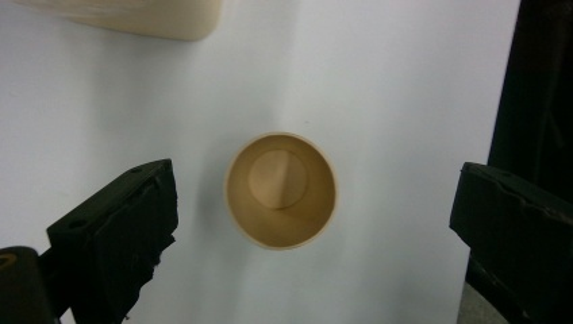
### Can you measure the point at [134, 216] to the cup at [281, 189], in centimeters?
19.5

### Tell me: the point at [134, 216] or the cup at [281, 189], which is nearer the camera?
point at [134, 216]

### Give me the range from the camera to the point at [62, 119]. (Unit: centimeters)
25.2

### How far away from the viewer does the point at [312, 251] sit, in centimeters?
27.2

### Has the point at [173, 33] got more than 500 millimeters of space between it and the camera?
No

